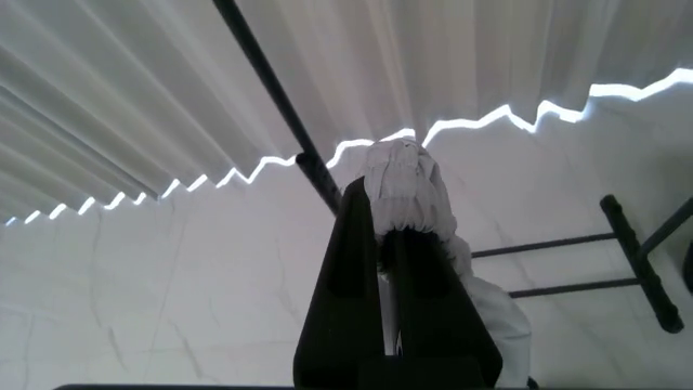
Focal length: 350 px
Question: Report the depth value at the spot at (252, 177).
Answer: Roughly 160.4 cm.

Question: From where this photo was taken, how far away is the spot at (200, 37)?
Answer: Roughly 106.6 cm.

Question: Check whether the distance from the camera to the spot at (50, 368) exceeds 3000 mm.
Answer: No.

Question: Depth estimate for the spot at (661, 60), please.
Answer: Roughly 117.2 cm.

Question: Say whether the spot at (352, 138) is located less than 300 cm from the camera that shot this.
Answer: Yes.

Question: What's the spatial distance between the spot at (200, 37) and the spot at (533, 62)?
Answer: Roughly 106.5 cm.

